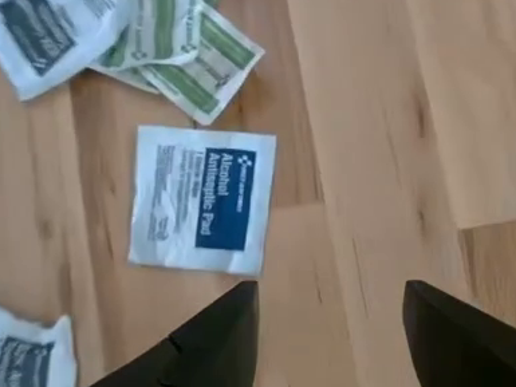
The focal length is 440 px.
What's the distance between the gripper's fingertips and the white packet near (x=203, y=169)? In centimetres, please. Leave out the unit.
7.6
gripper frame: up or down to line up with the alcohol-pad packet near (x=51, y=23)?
up
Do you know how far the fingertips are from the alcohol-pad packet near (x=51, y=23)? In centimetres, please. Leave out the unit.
15.0
